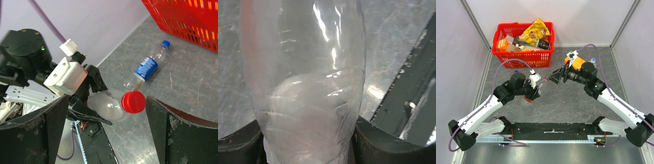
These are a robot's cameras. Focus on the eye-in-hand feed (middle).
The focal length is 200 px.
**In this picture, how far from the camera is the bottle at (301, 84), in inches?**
Close to 2.8 inches.

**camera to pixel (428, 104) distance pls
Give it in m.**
0.374 meters or so.

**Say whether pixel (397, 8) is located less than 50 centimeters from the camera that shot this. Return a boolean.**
true

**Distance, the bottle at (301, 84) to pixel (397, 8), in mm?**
The distance is about 356 millimeters.

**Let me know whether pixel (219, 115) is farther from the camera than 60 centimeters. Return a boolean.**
false

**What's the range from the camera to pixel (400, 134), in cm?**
Roughly 36.2 centimeters from the viewpoint.

